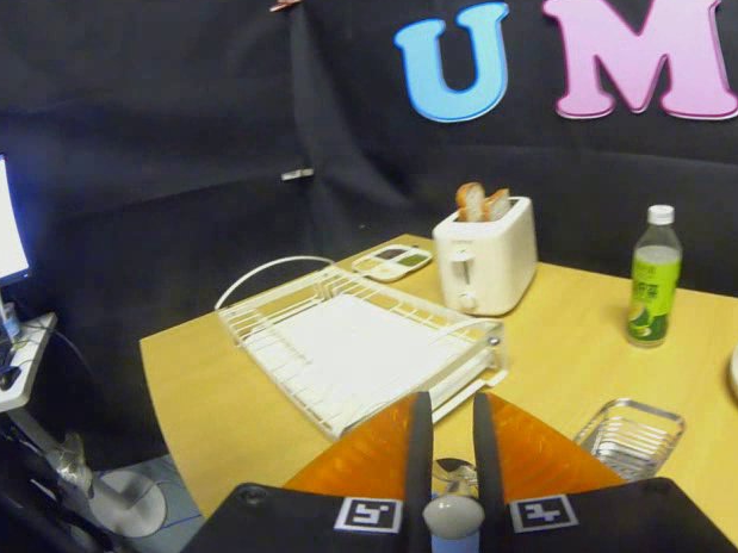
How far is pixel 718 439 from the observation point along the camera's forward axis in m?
0.23

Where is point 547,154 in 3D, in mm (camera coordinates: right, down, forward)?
(335, -267, 653)

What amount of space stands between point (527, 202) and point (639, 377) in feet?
1.24

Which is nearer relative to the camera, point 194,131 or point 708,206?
point 708,206

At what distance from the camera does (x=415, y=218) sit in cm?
101.2

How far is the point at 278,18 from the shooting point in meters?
0.96

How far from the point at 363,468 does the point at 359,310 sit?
0.58 m

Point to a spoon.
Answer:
(454, 508)

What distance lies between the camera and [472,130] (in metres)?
0.75

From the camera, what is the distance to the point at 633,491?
0.06 meters

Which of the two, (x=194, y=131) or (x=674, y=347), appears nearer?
(x=674, y=347)

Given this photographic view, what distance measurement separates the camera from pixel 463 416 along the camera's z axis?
1.326ft

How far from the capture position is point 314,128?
1.10 m

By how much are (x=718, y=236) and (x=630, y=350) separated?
0.32 metres

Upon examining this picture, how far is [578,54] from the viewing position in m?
0.50

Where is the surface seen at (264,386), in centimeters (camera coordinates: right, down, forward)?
(-15.8, 18.3, 53.5)

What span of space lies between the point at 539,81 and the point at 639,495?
755 mm

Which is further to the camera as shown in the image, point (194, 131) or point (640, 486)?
point (194, 131)
